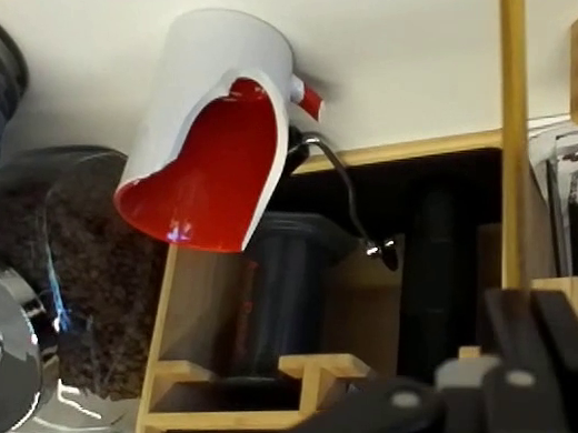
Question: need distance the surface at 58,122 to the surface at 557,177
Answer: 342 millimetres

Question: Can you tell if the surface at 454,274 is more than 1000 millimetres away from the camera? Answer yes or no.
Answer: no

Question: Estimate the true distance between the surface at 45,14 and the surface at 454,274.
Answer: 294 millimetres

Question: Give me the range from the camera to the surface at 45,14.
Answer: 483 millimetres

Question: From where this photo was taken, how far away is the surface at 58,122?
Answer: 588 millimetres

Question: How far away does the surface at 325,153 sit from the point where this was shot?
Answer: 563 millimetres

